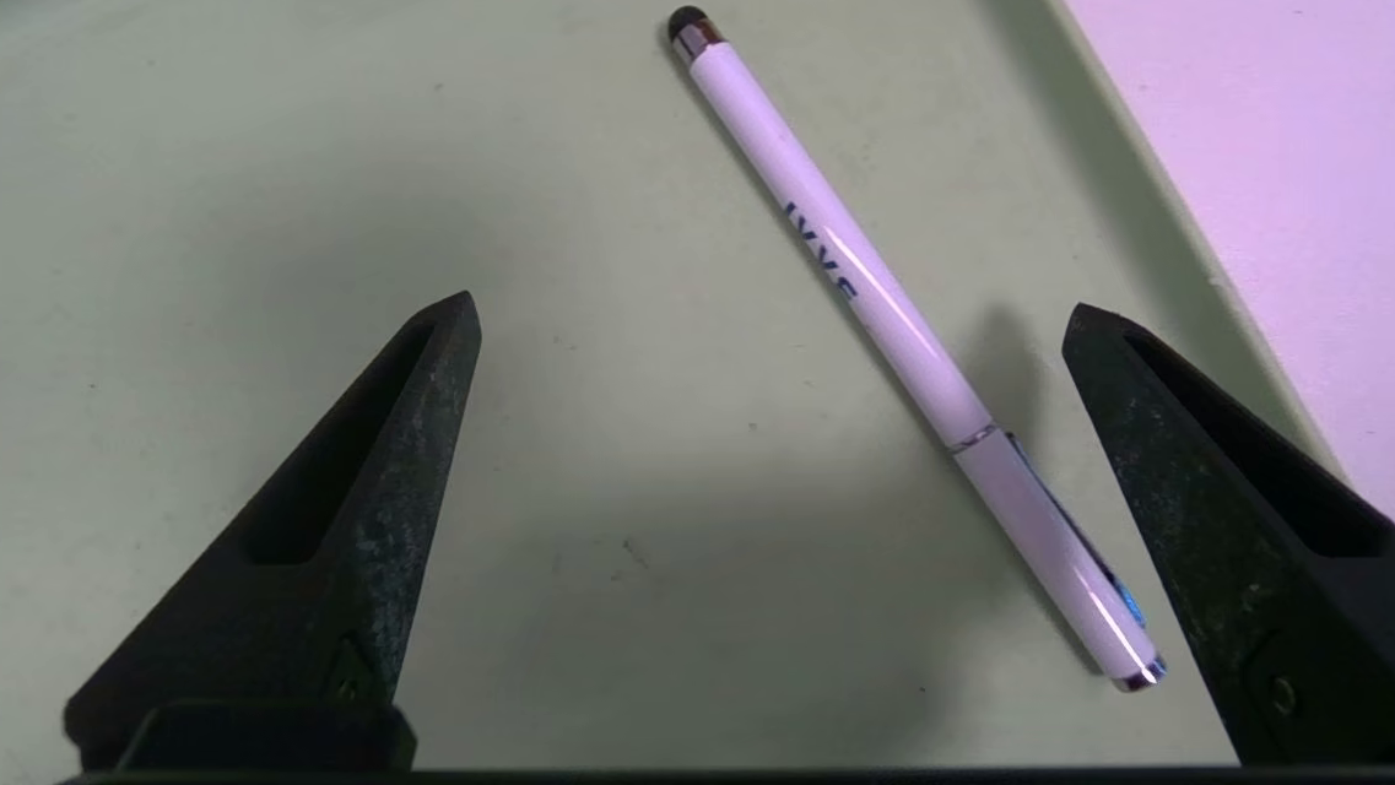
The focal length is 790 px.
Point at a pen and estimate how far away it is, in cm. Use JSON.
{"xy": [1087, 593], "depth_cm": 12.6}
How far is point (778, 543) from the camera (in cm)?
13.6
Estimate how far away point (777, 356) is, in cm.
14.0
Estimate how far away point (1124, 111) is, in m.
0.141
